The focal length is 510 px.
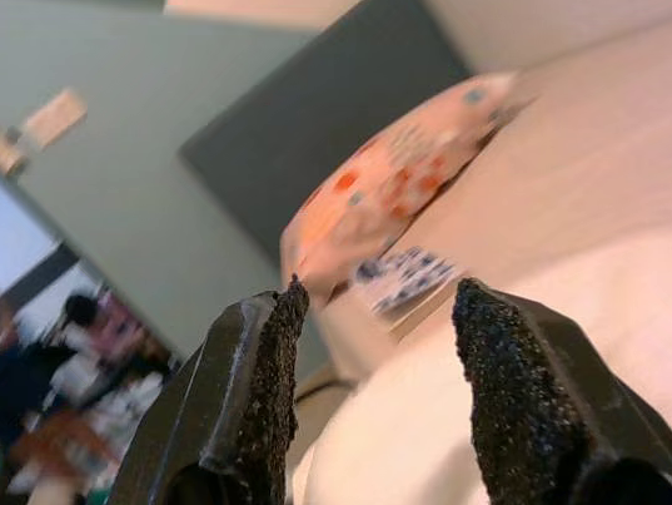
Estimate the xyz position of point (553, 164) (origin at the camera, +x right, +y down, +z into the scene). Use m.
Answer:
(0.373, -0.150, 0.881)

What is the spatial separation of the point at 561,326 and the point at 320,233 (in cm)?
97.1

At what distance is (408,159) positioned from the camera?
1.051 meters

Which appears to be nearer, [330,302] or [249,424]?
[249,424]

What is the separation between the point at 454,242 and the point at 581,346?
2.631 feet

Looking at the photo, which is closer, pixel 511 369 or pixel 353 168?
pixel 511 369

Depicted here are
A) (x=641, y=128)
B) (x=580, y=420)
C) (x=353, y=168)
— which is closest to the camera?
(x=580, y=420)

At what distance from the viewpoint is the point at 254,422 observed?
0.221ft

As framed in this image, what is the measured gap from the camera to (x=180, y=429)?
0.209 ft

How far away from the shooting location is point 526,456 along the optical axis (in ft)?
0.240

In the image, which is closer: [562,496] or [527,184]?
[562,496]

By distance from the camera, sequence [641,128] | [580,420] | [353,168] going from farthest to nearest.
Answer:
[353,168], [641,128], [580,420]

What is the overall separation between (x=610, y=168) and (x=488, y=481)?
867 mm

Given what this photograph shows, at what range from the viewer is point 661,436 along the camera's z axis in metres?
0.062

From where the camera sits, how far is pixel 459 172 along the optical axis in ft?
3.523

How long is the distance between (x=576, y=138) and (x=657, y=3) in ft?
1.049

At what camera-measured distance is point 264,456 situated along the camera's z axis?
0.228 feet

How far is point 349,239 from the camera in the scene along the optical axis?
39.90 inches

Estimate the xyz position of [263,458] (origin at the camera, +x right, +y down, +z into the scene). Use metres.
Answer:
(-0.010, 0.028, 0.069)

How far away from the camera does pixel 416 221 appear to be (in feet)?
3.353

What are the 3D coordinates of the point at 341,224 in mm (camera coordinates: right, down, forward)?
(9, -54, 1026)

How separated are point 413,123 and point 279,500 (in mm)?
1105

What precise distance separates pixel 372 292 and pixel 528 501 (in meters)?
0.810
